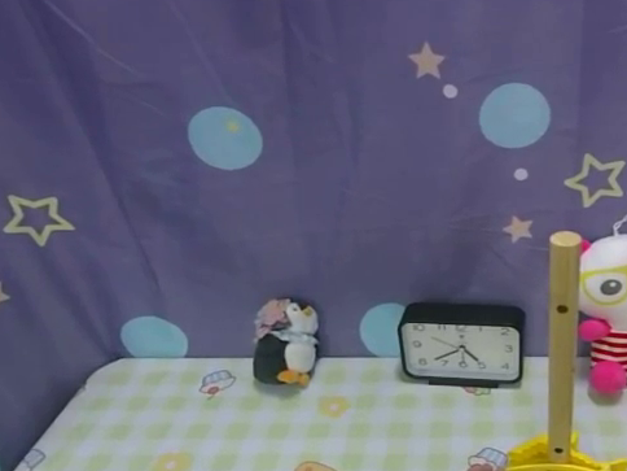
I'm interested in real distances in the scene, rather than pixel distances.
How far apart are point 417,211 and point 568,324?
0.328m

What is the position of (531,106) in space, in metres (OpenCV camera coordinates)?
(0.217, -0.146, 0.611)

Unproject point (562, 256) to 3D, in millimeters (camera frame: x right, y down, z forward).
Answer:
(151, 13, 360)

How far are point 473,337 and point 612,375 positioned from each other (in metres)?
0.167

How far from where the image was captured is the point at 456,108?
633 millimetres

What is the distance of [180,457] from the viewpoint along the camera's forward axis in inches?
27.43

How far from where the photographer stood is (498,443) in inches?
24.43

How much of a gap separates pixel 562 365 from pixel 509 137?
1.021 ft

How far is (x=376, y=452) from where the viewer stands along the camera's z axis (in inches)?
25.24

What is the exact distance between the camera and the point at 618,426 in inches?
23.45

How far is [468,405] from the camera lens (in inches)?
26.51

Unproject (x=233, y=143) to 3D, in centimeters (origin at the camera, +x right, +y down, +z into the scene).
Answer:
(-7.8, -10.4, 70.3)

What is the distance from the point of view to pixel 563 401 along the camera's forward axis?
43.1cm

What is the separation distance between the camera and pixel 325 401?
28.69 inches

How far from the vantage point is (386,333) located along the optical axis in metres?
0.775
